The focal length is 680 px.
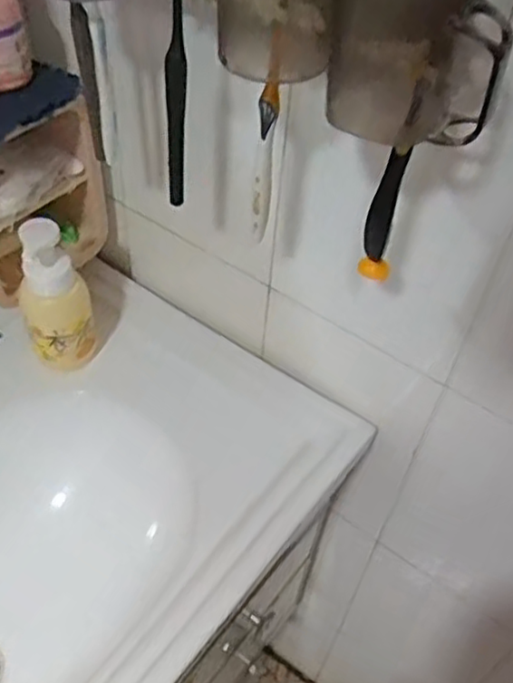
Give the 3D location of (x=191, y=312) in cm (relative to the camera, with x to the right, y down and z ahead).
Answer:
(-7.5, -3.2, 79.4)

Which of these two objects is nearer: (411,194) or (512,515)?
(411,194)

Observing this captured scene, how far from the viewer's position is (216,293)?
0.750 m

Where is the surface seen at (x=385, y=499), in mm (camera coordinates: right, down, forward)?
(151, 186, 778)

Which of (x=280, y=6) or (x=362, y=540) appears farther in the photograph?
(x=362, y=540)

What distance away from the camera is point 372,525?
0.819m

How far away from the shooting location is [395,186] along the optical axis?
1.440 ft

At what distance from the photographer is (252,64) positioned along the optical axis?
1.402ft

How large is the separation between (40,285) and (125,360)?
136 mm

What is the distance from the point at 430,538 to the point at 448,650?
22.5cm

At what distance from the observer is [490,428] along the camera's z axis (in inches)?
24.20

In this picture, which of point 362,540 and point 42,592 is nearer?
point 42,592

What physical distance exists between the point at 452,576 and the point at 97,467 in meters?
0.430

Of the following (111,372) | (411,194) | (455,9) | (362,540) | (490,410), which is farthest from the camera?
(362,540)

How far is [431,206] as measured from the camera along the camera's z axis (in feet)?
1.714

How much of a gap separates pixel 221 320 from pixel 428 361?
252 mm

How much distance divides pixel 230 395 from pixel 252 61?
14.48 inches

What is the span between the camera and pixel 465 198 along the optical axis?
1.695 feet

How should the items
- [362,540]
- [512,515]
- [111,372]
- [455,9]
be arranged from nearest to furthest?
1. [455,9]
2. [512,515]
3. [111,372]
4. [362,540]

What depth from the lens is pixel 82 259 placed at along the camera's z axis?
0.768 metres

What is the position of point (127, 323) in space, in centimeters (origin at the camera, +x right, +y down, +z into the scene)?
(-14.8, -1.9, 78.5)

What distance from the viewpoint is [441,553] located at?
76.1 cm
